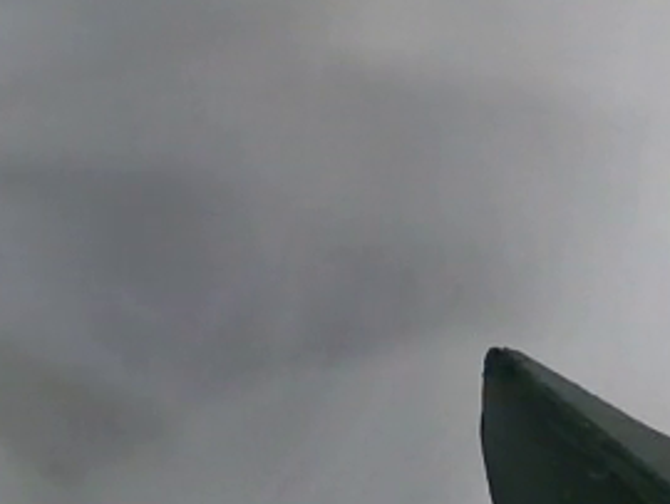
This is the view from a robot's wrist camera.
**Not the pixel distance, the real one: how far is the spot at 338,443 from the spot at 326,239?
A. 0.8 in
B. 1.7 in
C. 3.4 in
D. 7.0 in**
B. 1.7 in

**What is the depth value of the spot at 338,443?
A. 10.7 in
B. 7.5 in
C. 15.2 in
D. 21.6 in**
B. 7.5 in

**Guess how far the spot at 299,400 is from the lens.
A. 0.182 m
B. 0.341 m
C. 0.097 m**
A. 0.182 m

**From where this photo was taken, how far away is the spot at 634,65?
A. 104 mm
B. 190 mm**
B. 190 mm

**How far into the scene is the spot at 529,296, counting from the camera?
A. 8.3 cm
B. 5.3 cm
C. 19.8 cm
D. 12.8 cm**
C. 19.8 cm

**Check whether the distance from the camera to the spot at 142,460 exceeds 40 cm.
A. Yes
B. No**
B. No

